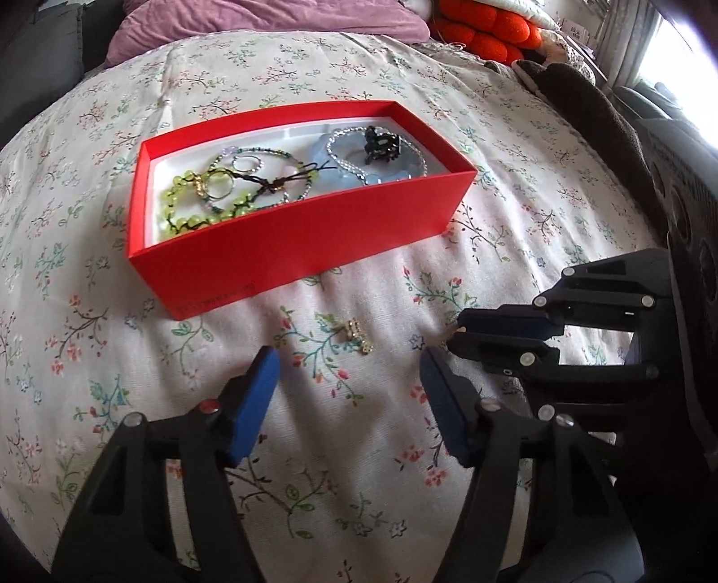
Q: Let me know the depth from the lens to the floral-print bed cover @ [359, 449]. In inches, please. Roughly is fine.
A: Roughly 4 in from the viewpoint.
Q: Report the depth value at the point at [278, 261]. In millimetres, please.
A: Its depth is about 127 mm.
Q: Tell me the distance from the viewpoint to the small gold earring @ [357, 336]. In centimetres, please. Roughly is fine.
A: Close to 14 cm.
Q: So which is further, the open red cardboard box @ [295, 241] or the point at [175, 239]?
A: The open red cardboard box @ [295, 241] sits farther back.
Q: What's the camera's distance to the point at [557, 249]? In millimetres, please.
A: I'd estimate 199 mm.
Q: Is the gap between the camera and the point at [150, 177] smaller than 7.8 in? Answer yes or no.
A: Yes.
